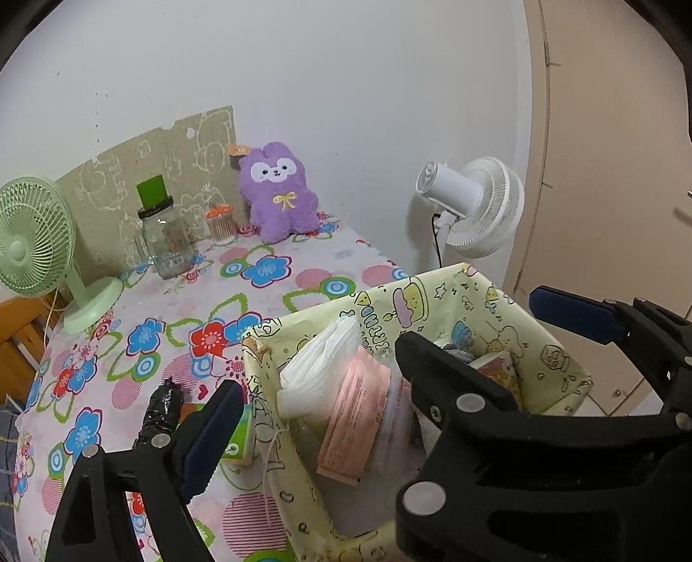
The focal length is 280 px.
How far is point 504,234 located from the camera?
22.89 inches

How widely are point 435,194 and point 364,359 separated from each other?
55.0cm

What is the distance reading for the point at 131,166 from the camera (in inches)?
16.63

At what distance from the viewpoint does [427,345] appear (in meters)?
0.088

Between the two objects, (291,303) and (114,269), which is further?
(114,269)

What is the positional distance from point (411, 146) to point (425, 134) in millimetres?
65

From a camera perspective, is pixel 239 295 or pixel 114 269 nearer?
pixel 239 295

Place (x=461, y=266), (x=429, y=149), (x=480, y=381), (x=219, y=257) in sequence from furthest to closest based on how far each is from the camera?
(x=429, y=149) > (x=219, y=257) > (x=461, y=266) > (x=480, y=381)

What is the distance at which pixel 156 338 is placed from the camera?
12.57 inches

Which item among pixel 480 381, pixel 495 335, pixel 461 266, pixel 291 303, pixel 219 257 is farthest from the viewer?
pixel 219 257

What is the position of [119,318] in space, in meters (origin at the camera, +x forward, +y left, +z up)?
(0.364, 0.393, -0.055)

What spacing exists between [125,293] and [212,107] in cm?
41.5

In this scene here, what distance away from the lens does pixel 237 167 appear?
21.41 inches

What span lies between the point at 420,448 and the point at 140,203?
0.654m

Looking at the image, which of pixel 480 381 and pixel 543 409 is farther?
pixel 543 409

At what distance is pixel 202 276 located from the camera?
44.1 centimetres

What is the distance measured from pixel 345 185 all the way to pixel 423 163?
25.8 cm

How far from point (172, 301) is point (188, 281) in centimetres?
5.4

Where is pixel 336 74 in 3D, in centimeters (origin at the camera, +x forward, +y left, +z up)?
(52.3, 2.1, 48.7)

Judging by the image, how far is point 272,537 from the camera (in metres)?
0.134

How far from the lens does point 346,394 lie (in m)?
0.171

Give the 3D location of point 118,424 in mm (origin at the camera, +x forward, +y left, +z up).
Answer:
(206, 259, -154)

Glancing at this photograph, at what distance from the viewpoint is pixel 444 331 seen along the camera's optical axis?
25.5 cm
